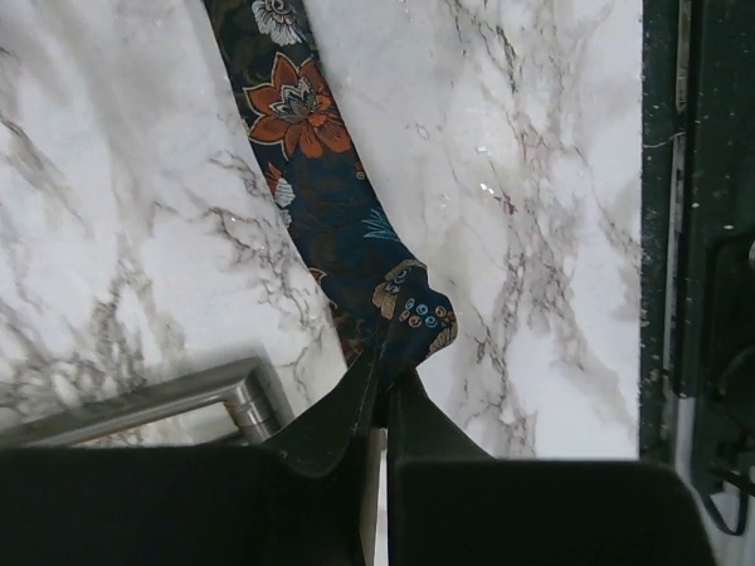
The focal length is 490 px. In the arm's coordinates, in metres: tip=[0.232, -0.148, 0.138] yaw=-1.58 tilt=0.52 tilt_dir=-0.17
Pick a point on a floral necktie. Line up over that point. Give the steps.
Floral necktie: at (347, 229)
Where the gripper would land: (373, 261)
Offset right in the picture ≈ -0.011 m
Offset up in the picture ≈ 0.033 m
Picture right, in the arm's axes = (cos(yaw), sin(yaw)) = (cos(-1.58), sin(-1.58)) = (-0.009, -1.000)
Picture up, in the arm's axes = (-sin(yaw), cos(yaw)) = (1.000, -0.009)
Move = offset right × picture right + offset up × picture up = -0.011 × (-0.009, -1.000) + 0.033 × (1.000, -0.009) = (0.033, 0.011) m
New position = tip + move = (0.232, -0.148) + (0.033, 0.011) = (0.265, -0.137) m
Distance to move = √(0.033² + 0.011²) = 0.035 m
Lined up to begin with (within 0.02 m)? 0.035 ≥ 0.02, so no
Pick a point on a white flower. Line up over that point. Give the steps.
White flower: at (274, 19)
Where the gripper would land: (373, 261)
Offset right in the picture ≈ -0.040 m
Offset up in the picture ≈ 0.112 m
Picture right, in the arm's axes = (cos(yaw), sin(yaw)) = (cos(-1.58), sin(-1.58)) = (-0.009, -1.000)
Picture up, in the arm's axes = (-sin(yaw), cos(yaw)) = (1.000, -0.009)
Move = offset right × picture right + offset up × picture up = -0.040 × (-0.009, -1.000) + 0.112 × (1.000, -0.009) = (0.112, 0.039) m
New position = tip + move = (0.232, -0.148) + (0.112, 0.039) = (0.344, -0.109) m
Distance to move = √(0.112² + 0.039²) = 0.119 m
Lined up to begin with (within 0.02 m)? 0.119 ≥ 0.02, so no
